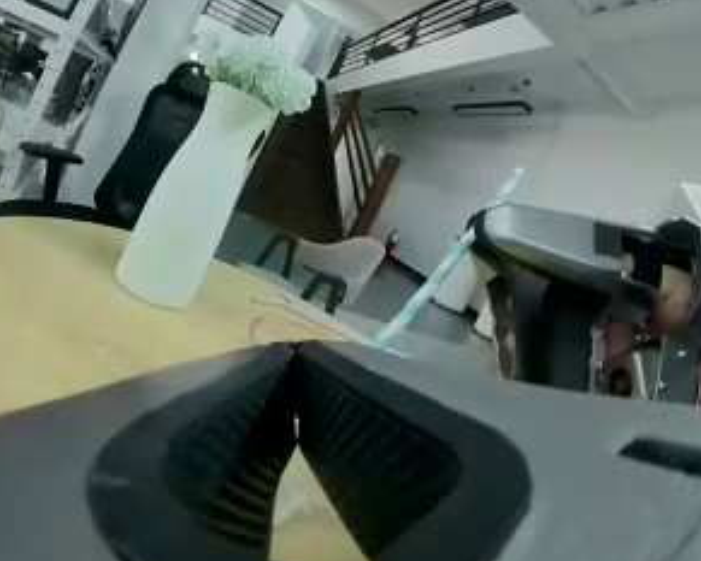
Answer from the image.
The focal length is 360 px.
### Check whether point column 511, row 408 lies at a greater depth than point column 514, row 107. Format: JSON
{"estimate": false}

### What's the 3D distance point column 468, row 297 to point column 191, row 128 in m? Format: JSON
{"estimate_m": 3.491}

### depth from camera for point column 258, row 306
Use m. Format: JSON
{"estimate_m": 0.510}

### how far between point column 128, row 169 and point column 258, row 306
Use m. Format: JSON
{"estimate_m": 1.015}

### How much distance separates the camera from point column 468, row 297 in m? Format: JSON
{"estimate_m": 4.032}

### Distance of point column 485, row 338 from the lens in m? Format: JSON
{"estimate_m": 3.554}

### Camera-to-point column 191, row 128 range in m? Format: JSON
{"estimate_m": 1.169}

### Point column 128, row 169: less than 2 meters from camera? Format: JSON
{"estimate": true}

